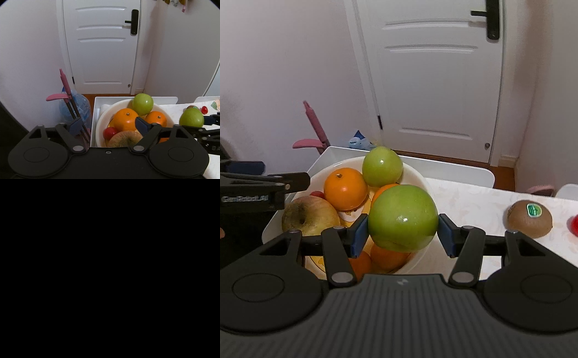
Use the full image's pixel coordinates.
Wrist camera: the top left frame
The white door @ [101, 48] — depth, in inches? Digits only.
38
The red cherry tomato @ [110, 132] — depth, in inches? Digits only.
8
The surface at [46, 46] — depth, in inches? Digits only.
25
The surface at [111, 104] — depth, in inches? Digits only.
11
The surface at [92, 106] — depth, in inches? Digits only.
50
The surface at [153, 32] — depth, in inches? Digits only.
33
